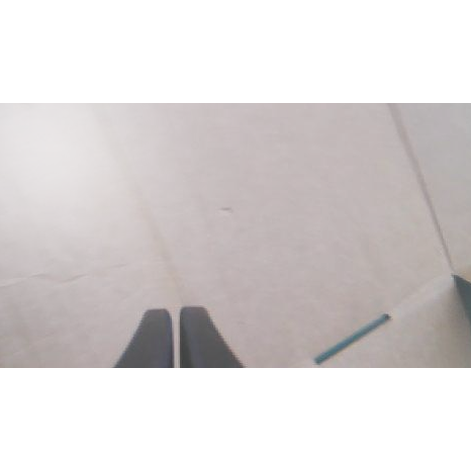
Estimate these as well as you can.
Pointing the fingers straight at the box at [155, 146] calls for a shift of 8 mm to the left and 16 mm up.
